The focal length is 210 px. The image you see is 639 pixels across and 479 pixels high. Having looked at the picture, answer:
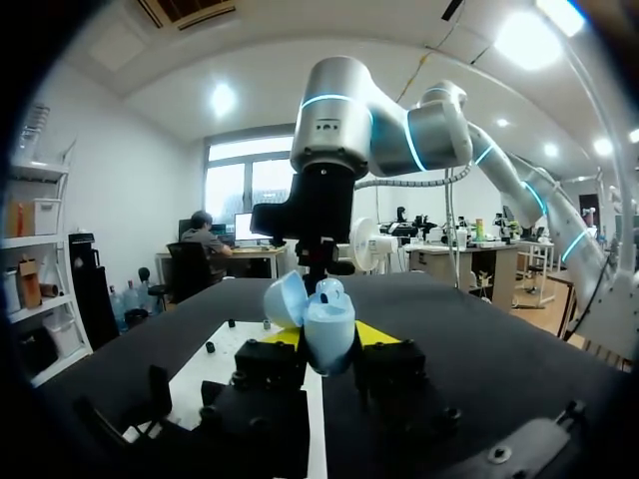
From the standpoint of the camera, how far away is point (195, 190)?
9.006ft

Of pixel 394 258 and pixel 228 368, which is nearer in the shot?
pixel 228 368

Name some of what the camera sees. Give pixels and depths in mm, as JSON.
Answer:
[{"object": "board", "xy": [215, 364], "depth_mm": 184}]

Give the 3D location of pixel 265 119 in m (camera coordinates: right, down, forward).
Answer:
(-0.860, -1.681, 2.381)

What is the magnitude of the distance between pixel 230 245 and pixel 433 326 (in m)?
2.449

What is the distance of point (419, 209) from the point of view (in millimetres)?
2716

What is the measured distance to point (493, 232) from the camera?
2.619 metres

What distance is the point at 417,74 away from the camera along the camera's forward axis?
1492 millimetres

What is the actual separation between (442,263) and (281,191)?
233.5cm

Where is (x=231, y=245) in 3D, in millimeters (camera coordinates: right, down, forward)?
(-1168, 25, 2324)

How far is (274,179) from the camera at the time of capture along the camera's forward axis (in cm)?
287.8

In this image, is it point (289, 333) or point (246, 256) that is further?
point (246, 256)

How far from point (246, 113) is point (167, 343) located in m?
2.769

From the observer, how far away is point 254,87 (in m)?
1.680

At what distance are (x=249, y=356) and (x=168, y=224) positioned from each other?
2998 mm

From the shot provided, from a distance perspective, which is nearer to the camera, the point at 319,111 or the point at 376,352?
the point at 376,352

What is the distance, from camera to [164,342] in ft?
0.690

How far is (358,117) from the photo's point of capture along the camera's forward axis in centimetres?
20.6
